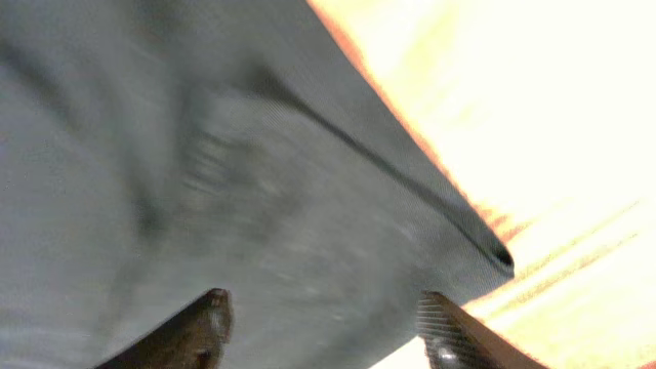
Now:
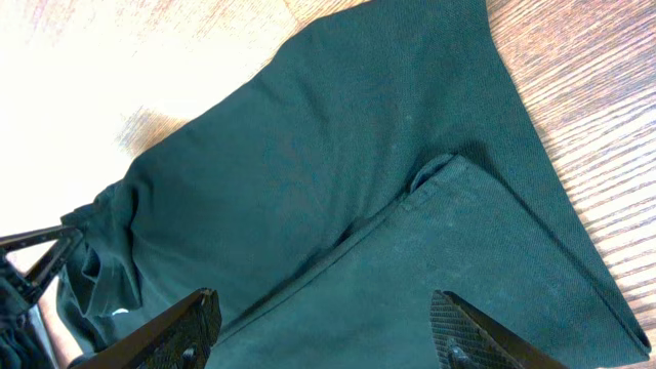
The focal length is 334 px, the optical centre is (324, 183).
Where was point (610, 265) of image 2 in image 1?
[456, 184]
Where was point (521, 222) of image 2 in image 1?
[347, 161]
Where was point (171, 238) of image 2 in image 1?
out of view
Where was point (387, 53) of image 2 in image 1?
out of view
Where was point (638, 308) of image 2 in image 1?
[492, 222]
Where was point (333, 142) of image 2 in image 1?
[79, 117]
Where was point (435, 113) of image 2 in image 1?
[190, 36]
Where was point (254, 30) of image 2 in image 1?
out of view
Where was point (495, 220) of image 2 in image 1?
[318, 167]
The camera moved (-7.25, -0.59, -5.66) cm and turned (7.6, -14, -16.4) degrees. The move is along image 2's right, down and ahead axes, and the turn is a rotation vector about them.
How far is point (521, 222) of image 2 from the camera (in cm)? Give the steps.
In image 1: (347, 161)
Lens distortion: small
Without the rotation = (347, 161) rotated by (-7.6, 14, 16.4) degrees = (430, 225)
Disparity in x = 430 - 521 = -91 px
Pixels from centre = 430 - 324 = 106 px
Depth = (focal length * move right - pixels from centre * move ahead) / disparity = (334 * (-7.25) - 106 * (-5.66)) / (-91) = (-2421.5 - (-599.96)) / (-91) = -1821.54 / (-91) = 20.0 cm
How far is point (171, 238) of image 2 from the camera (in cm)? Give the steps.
In image 1: out of view, so can't triangulate
Depth by eye ≈ 34.3 cm
